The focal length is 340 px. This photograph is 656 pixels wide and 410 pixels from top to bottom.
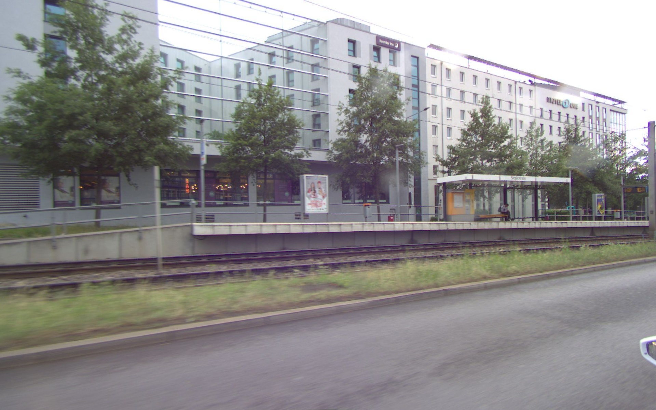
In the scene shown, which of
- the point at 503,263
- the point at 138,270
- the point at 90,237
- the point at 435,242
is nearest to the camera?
the point at 503,263

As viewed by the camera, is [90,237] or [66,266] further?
[90,237]

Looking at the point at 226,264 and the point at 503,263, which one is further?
the point at 226,264

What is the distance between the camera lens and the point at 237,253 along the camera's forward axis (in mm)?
12089

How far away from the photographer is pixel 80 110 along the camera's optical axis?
19596 millimetres

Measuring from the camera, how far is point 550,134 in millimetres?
60808

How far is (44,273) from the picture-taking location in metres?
8.30

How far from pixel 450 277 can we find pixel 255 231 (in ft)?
28.0

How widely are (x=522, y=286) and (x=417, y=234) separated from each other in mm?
11543

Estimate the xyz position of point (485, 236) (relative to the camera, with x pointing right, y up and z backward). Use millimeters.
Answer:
(9562, -1727, -20719)

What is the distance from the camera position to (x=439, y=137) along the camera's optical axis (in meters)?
47.1

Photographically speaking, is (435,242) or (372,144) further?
(372,144)

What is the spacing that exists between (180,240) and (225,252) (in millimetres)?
1947

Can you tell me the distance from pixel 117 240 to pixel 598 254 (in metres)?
15.3

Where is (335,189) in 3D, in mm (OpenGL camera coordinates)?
(615, 2079, -40889)

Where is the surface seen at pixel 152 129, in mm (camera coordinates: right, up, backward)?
(-13101, 5534, -24761)

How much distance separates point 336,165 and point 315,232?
813 inches

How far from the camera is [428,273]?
6915mm

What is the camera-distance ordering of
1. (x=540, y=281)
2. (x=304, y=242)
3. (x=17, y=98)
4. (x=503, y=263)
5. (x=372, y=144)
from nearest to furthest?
(x=540, y=281), (x=503, y=263), (x=304, y=242), (x=17, y=98), (x=372, y=144)

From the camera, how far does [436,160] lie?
4675 cm

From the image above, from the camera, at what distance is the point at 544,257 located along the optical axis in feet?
31.1

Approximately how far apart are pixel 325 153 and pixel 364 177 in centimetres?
782

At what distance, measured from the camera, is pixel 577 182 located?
46214 millimetres
